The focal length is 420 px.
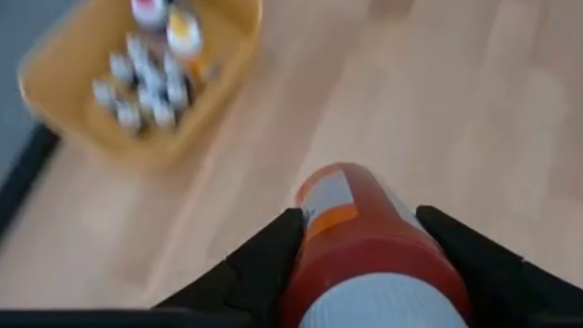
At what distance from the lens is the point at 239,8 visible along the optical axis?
17.58 inches

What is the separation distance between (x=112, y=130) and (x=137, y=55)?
8.0cm

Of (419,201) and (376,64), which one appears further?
(376,64)

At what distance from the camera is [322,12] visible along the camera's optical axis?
47.7cm

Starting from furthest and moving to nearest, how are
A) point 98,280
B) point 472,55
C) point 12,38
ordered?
point 12,38 → point 472,55 → point 98,280

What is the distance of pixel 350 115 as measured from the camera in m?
0.441

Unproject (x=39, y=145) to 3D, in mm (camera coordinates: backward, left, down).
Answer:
(-443, 252, -19)

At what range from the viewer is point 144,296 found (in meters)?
0.404

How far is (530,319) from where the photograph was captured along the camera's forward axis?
55 millimetres

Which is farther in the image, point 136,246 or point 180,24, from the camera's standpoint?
point 136,246

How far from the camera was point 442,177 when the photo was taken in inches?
16.42

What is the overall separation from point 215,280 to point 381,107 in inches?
15.65

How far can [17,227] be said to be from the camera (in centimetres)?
42.7

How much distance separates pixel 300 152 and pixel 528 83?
0.857 feet

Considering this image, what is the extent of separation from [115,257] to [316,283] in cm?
39.3

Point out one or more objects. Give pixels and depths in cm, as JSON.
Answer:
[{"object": "red-orange bottle", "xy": [364, 257], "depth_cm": 6.8}]

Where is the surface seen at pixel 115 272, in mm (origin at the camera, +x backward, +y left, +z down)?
(-411, 164, 102)

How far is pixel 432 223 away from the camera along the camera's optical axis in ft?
0.303
